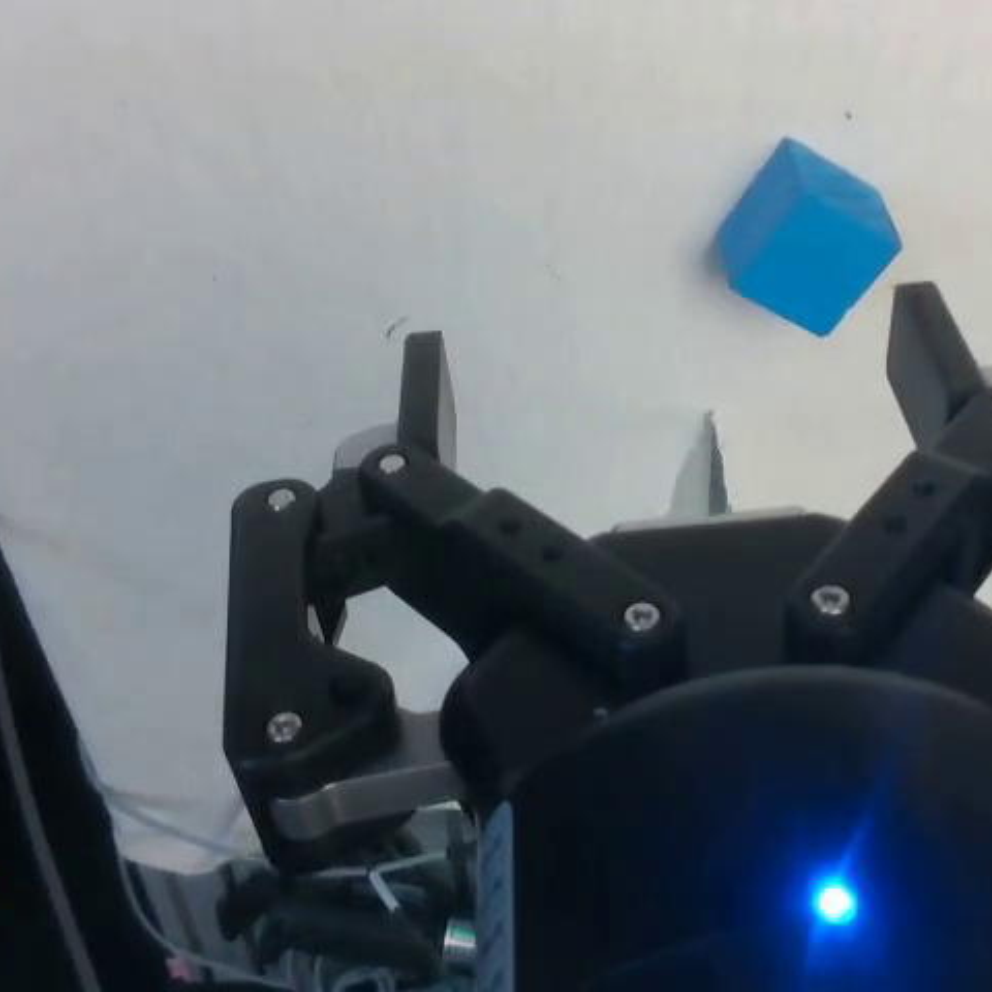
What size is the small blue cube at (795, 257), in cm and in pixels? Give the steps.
Real span ≈ 6.5 cm
Opposite edges: (763, 305), (853, 176)
Span in the image = √((853 − 763)² + (305 − 176)²) = 157 px
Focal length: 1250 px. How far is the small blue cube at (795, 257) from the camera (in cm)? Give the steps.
Distance from the camera = focal length × real span / span in the image = 1250 × 6.5 / 157 = 51.8 cm
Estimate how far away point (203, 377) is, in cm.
60.4
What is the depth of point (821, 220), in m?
0.487
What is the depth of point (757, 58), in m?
0.500
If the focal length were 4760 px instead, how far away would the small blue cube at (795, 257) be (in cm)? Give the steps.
Distance from the camera = focal length × real span / span in the image = 4760 × 6.5 / 157 = 197.1 cm
